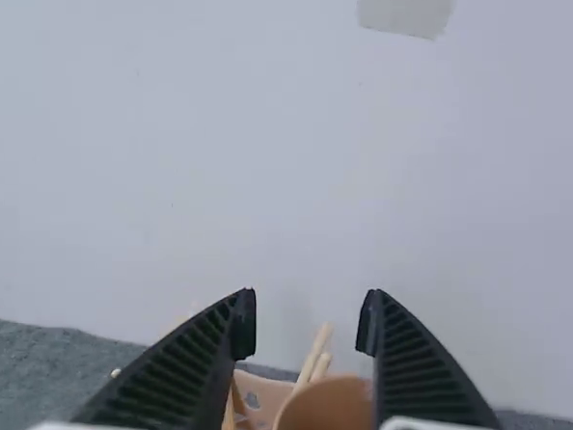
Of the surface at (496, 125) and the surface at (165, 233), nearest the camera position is the surface at (496, 125).
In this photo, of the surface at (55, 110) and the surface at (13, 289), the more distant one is the surface at (13, 289).
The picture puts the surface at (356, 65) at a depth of 0.282 m.
